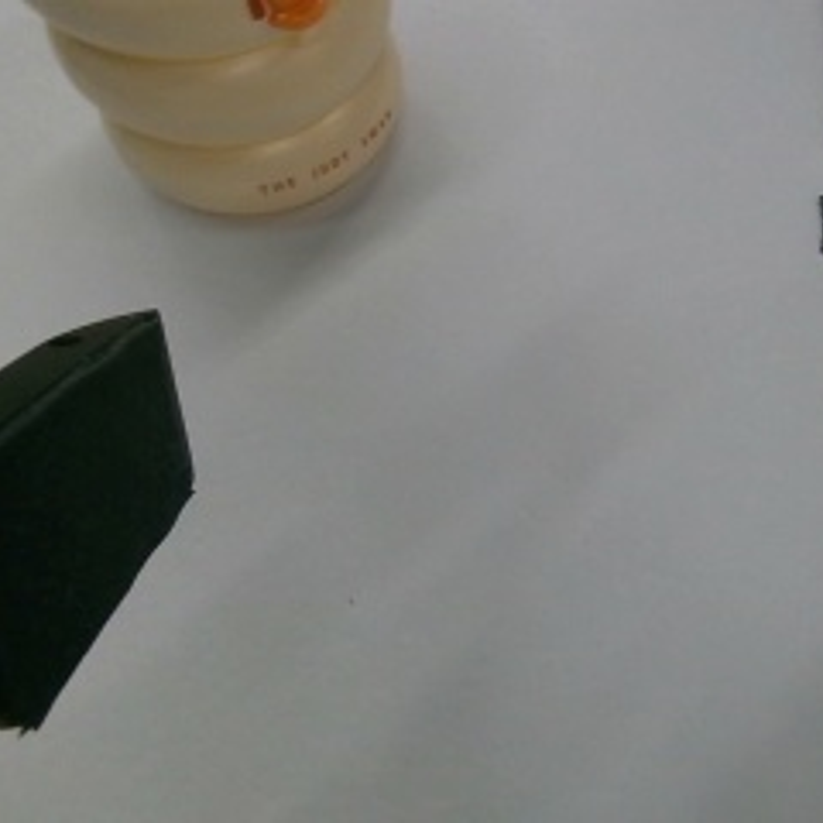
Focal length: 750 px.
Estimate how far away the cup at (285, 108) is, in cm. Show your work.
Physical size ≈ 9.2 cm
Endpoints: (97, 108), (399, 108)
Size in pixels = 399 − 97 = 302 px
Depth = focal length × physical size / size in pixels = 750 × 9.2 / 302 = 22.8 cm
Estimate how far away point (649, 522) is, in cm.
21.6
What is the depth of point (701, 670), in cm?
20.0
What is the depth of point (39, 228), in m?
0.256
